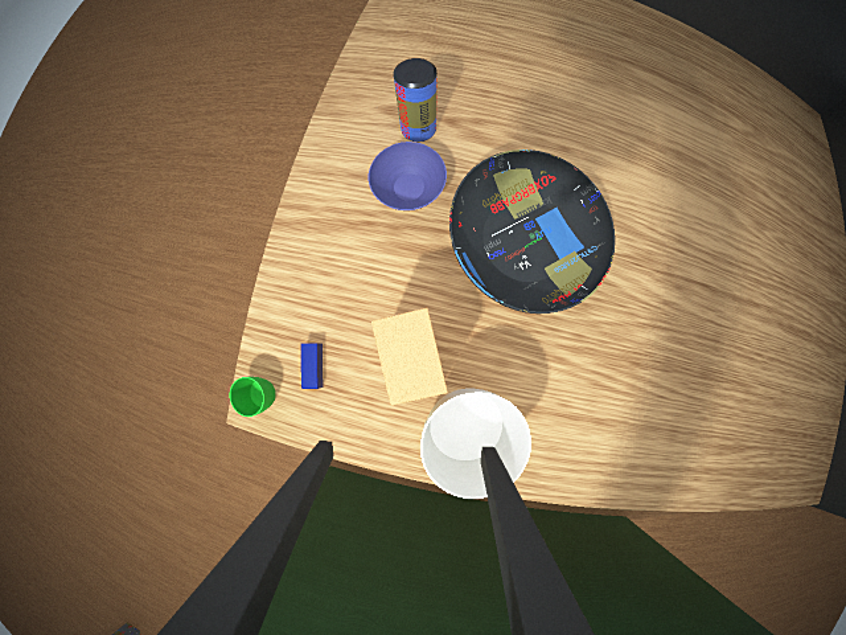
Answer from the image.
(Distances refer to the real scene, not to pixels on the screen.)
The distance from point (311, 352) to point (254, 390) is 0.112 m.
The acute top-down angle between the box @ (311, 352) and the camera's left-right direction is 89°.
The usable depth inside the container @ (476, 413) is 0.114 m.
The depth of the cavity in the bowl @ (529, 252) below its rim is 0.055 m.
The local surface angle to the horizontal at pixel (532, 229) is 0°.
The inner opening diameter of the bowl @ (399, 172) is 0.100 m.
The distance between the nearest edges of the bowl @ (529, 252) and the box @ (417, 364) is 0.065 m.
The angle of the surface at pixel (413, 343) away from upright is 90°.
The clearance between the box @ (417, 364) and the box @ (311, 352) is 0.091 m.
